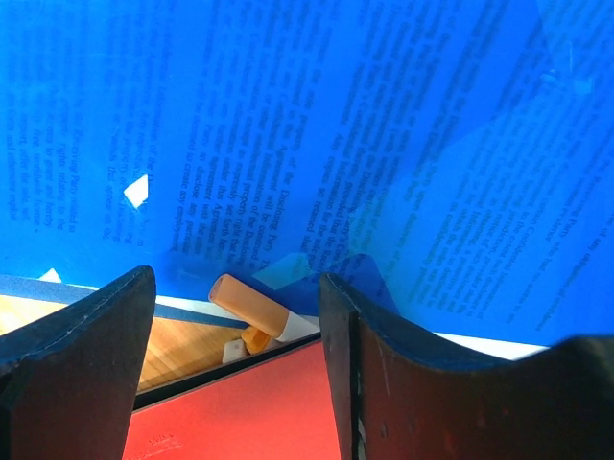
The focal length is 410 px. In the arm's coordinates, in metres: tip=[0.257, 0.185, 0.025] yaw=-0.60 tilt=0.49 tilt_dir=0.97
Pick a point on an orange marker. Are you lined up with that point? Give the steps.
Orange marker: at (255, 306)
Spot straight below the gripper: (235, 264)
Gap right in the picture ≈ 0.007 m
Gap up in the picture ≈ -0.014 m
Picture right, in the arm's axes = (cos(yaw), sin(yaw)) = (cos(-0.60), sin(-0.60)) = (0.825, -0.565)
Picture up, in the arm's axes = (-sin(yaw), cos(yaw)) = (0.565, 0.825)
Move = gap right * picture right + gap up * picture up = 0.007 * (0.825, -0.565) + (-0.014) * (0.565, 0.825) = (-0.002, -0.016) m
Target = tip + move = (0.257, 0.185) + (-0.002, -0.016) = (0.255, 0.169) m
Length of the move = sqrt((-0.002)^2 + (-0.016)^2) = 0.016 m
Lined up (within 0.02 m)? 0.016 < 0.02, so yes
